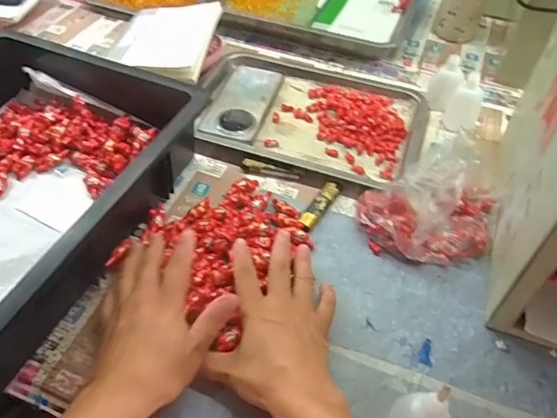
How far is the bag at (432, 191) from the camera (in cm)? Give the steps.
Edges: (356, 201), (494, 201)
Actual size ≈ 14.4 cm
Apparent size = 494 - 356 = 138 px
Focal length ≈ 480 px
Depth = focal length · actual size / apparent size = 480 · 14.4 / 138 = 50.1 cm
